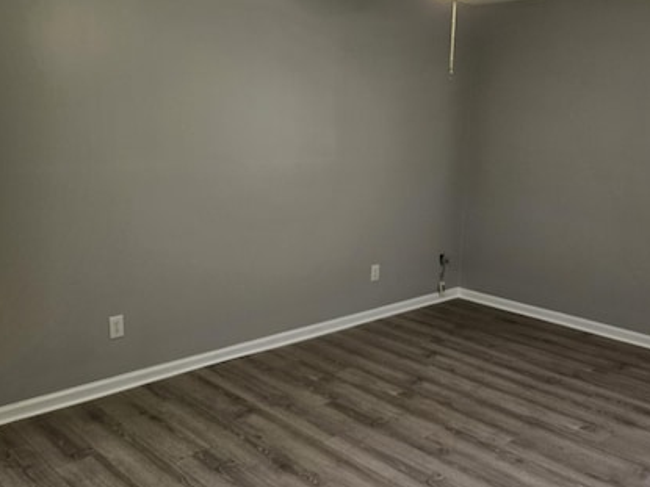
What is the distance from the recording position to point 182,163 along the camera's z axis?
3.59 meters

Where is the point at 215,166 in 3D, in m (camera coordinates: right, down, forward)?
(-0.63, -0.45, 3.73)

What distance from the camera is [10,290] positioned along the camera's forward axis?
3117 mm

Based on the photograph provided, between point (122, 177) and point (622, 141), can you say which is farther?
point (622, 141)

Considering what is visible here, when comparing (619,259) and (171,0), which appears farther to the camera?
(619,259)

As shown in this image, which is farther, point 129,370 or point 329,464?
point 129,370

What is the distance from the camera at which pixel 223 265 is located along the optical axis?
3.87 metres

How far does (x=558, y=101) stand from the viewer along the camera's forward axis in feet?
14.8

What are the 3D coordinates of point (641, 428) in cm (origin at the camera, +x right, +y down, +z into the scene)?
(160, 93, 312)

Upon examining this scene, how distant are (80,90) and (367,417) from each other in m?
2.16

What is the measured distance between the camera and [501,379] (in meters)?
3.71

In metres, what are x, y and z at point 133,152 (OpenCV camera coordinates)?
(-1.00, -0.48, 3.40)

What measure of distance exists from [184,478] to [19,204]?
4.86 feet

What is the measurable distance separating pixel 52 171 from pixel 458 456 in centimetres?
234

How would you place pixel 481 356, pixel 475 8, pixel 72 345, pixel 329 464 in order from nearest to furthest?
pixel 329 464 < pixel 72 345 < pixel 481 356 < pixel 475 8

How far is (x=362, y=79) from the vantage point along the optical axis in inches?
171

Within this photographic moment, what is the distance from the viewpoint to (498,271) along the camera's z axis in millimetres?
5083

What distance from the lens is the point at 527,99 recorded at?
470 cm

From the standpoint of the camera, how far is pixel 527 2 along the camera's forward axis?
4580 millimetres

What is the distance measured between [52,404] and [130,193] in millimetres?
1136

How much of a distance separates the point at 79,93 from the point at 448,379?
2.53 m

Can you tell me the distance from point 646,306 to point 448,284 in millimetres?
1588

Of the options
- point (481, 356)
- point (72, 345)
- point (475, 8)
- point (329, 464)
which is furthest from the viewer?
point (475, 8)
